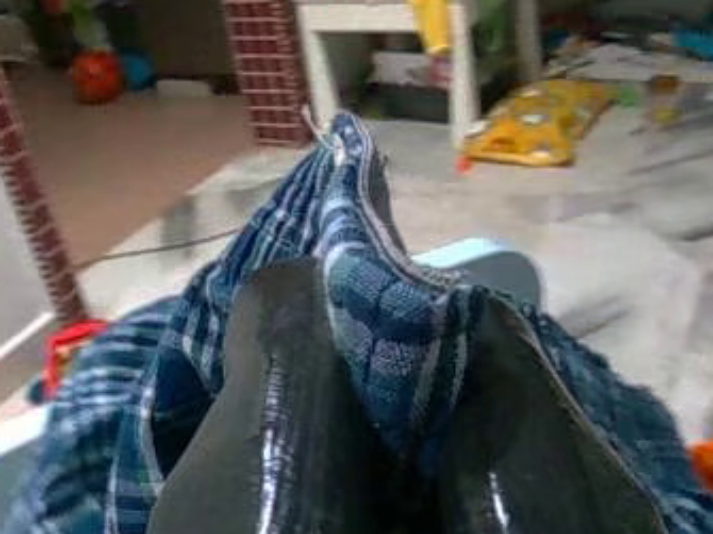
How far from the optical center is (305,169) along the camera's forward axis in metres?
0.126

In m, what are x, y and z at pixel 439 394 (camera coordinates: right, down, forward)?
(0.006, 0.009, 0.064)

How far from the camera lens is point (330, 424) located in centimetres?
6.1

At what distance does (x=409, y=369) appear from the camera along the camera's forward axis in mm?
63

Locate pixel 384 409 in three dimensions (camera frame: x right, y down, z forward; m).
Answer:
(0.002, 0.010, 0.064)

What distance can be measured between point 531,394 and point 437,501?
10 mm

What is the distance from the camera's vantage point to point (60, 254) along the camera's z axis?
1472 mm

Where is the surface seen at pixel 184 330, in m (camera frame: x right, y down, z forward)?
(-0.026, 0.010, 0.130)

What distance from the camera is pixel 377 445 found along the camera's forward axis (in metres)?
0.063

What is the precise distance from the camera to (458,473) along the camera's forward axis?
61mm

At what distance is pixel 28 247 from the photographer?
1438 millimetres

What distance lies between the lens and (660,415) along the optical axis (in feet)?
0.648

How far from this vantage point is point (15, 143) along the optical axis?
1379 mm
